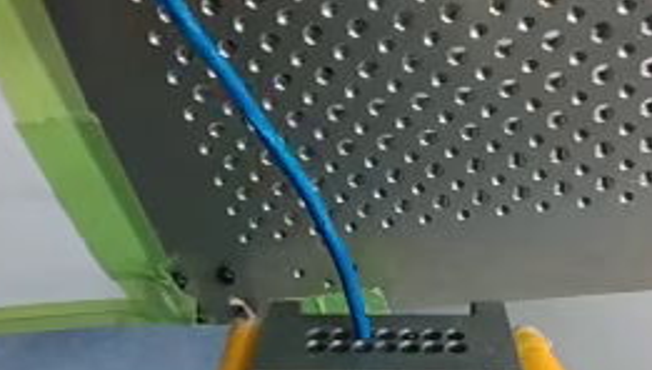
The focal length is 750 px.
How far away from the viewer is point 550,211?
37.4cm

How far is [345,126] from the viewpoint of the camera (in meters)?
0.361

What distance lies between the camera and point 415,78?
0.340 metres

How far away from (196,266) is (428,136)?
0.525ft

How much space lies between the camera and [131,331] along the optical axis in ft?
1.962

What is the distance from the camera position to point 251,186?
393 millimetres

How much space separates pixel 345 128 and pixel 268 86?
4.1 cm

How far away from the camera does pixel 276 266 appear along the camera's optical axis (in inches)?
16.77

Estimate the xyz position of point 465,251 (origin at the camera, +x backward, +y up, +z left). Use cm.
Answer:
(-39.9, -3.5, -7.5)

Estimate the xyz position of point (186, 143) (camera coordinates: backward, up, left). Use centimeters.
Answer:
(-38.2, 2.0, 6.9)

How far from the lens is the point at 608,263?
0.390m

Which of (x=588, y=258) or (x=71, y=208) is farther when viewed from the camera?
(x=71, y=208)

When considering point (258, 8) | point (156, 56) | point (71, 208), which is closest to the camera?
point (258, 8)

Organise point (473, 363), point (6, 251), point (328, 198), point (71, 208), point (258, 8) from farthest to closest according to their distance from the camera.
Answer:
point (6, 251) → point (71, 208) → point (328, 198) → point (258, 8) → point (473, 363)

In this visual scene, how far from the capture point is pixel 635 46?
0.315 metres

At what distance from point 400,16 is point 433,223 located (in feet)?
0.377

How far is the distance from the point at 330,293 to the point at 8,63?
7.97 inches

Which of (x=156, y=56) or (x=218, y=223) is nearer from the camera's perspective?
(x=156, y=56)

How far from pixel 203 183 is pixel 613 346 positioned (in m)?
0.403

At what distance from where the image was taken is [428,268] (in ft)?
1.346

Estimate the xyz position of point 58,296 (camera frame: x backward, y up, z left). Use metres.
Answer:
(-0.476, -0.069, 0.165)

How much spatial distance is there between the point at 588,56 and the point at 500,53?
3.7cm

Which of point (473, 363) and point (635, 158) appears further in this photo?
point (635, 158)
